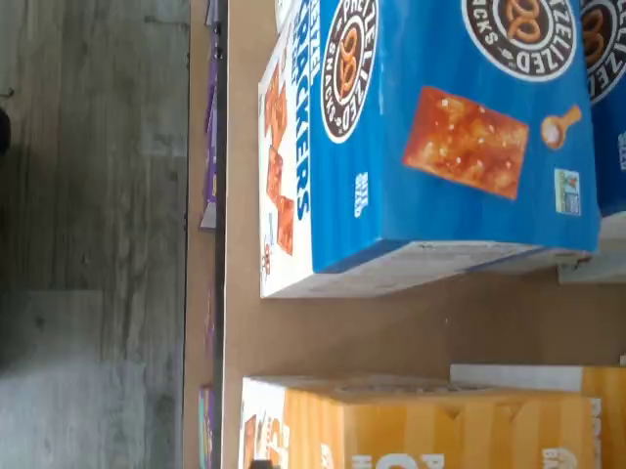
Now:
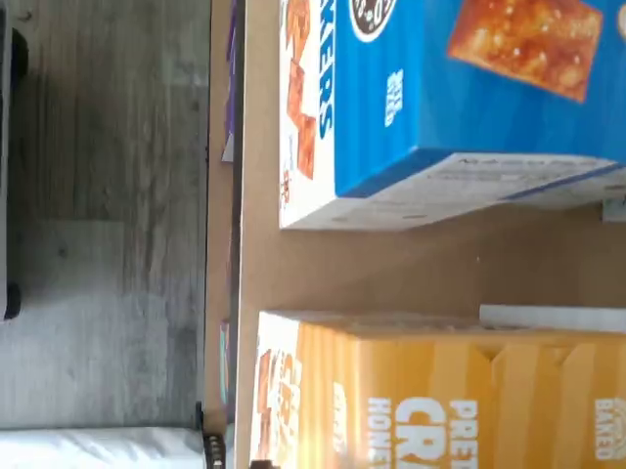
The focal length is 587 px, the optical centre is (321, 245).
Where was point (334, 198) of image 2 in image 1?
[311, 274]
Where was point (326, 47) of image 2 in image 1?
[301, 141]
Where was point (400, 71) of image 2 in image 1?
[365, 173]
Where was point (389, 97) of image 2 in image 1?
[357, 193]
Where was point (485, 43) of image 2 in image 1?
[433, 154]
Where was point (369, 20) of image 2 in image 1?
[338, 125]
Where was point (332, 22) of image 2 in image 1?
[306, 122]
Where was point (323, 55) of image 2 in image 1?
[299, 148]
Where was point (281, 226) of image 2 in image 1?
[262, 295]
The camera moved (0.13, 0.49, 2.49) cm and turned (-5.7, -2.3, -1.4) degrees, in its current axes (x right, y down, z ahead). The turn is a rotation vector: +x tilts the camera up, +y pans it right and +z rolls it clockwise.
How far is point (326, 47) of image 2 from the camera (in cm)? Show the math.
Same point in image 1: (301, 141)
Lens distortion: small
Without the rotation = (301, 141) rotated by (5.7, 2.3, 1.4) degrees = (328, 79)
Shift in y = 79 - 47 = 32 px
Pixels from centre = 79 - 245 = -166 px
Depth = (focal length × move down - pixels from centre × move ahead) / shift = (587 × 0.49 - (-166) × 2.49) / 32 = (287.63 - (-413.34)) / 32 = 700.97 / 32 = 21.9 cm
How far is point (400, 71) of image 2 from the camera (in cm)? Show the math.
Same point in image 1: (365, 173)
Lens distortion: small
Without the rotation = (365, 173) rotated by (5.7, 2.3, 1.4) degrees = (392, 114)
Shift in y = 114 - 71 = 43 px
Pixels from centre = 114 - 245 = -131 px
Depth = (focal length × move down - pixels from centre × move ahead) / shift = (587 × 0.49 - (-131) × 2.49) / 43 = (287.63 - (-326.19)) / 43 = 613.82 / 43 = 14.3 cm
